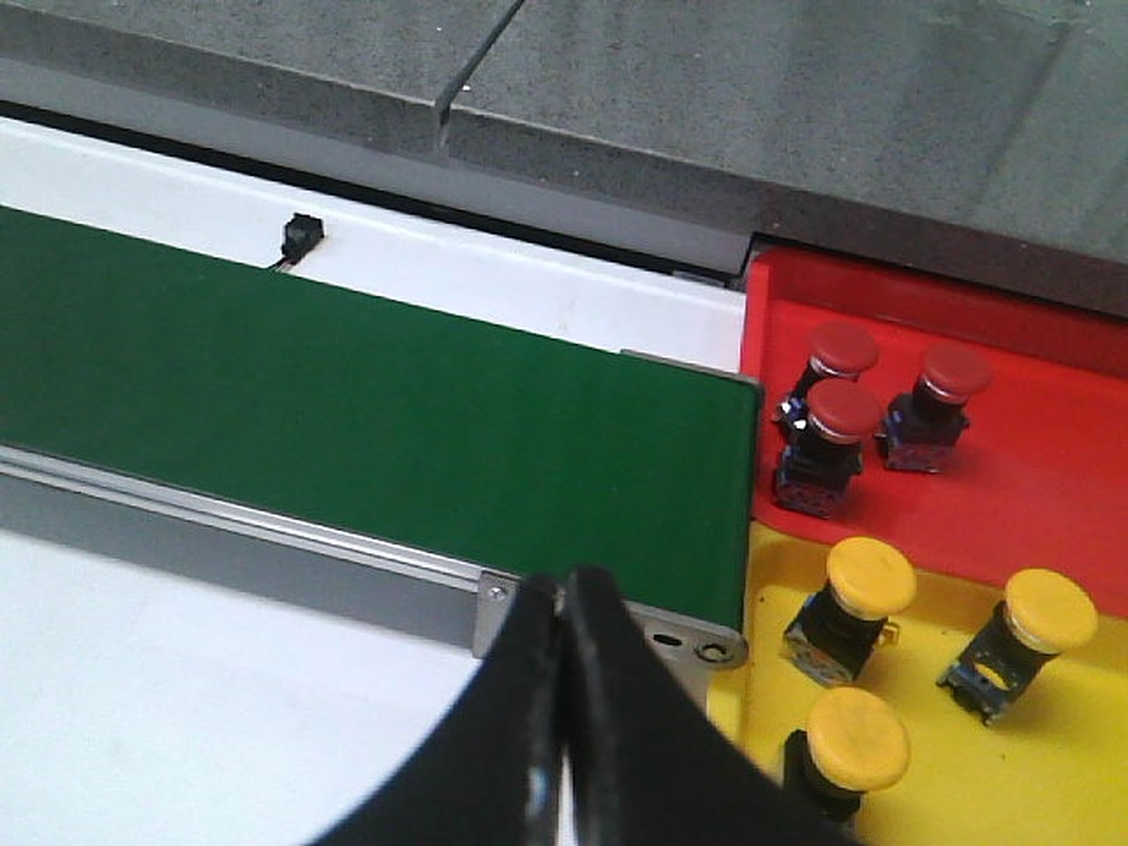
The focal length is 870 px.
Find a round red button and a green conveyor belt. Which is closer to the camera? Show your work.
Round red button: at (957, 371), depth ≈ 46.9 cm
Green conveyor belt: at (487, 445), depth ≈ 40.6 cm
Comparison: 40.6 < 46.9
Answer: green conveyor belt
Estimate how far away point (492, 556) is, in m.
0.365
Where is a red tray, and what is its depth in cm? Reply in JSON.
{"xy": [1031, 494], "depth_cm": 51.5}
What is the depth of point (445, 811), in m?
0.064
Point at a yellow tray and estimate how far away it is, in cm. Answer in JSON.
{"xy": [1040, 776], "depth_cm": 39.4}
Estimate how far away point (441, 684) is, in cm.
39.7
